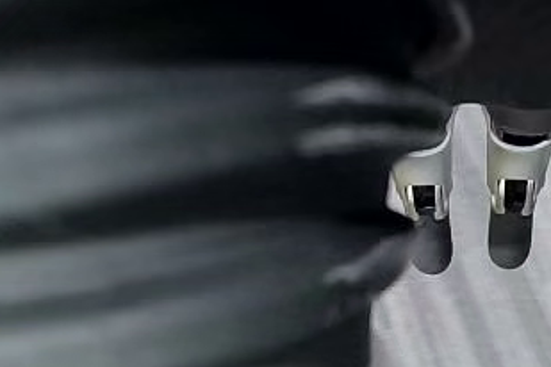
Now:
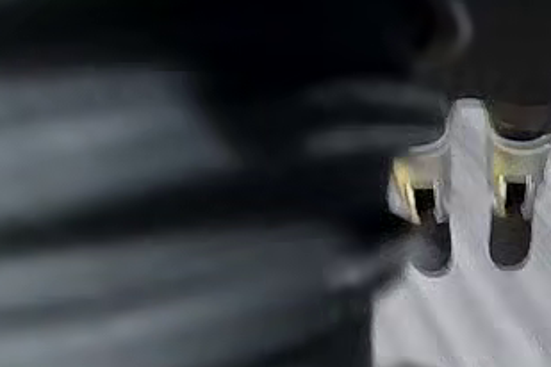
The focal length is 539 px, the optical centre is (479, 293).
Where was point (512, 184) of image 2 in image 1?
on the gripper
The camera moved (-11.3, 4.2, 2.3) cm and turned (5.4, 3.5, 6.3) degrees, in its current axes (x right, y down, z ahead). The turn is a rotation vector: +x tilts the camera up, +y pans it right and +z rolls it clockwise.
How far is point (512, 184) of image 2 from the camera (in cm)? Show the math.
Same point in image 1: it moves with the camera, so can't triangulate
Depth by eye ≈ 14.4 cm
